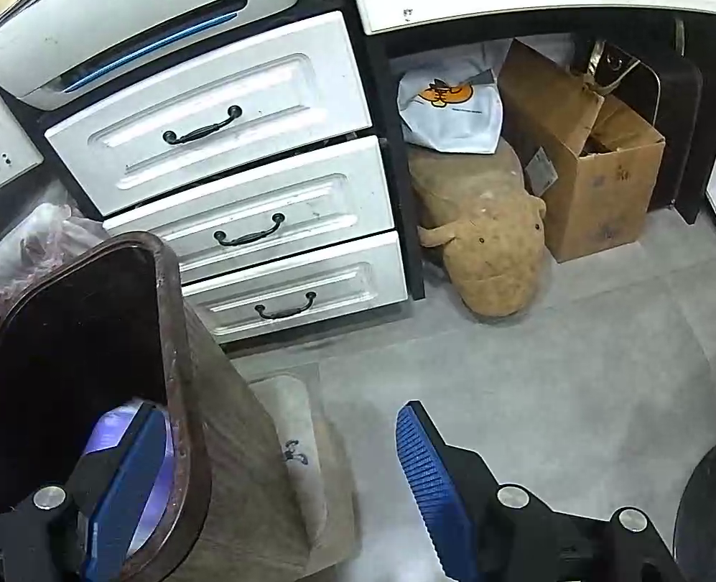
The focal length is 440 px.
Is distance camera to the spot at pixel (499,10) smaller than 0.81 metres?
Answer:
yes
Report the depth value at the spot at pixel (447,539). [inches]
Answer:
around 3.1 inches
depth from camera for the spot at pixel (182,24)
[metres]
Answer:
around 0.404 metres
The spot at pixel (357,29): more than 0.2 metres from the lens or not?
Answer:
yes
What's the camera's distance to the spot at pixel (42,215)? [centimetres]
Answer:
around 54.7 centimetres
